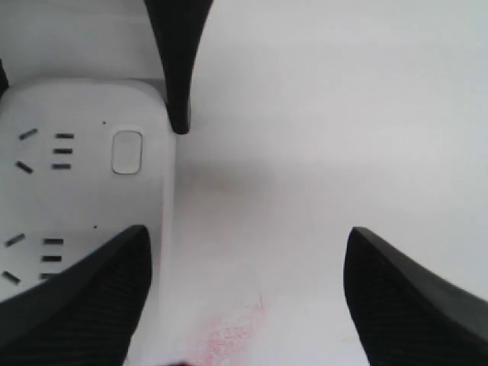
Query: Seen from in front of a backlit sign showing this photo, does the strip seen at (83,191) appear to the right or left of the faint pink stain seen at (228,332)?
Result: Left.
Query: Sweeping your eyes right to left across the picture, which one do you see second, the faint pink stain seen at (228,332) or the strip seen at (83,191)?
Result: The strip.
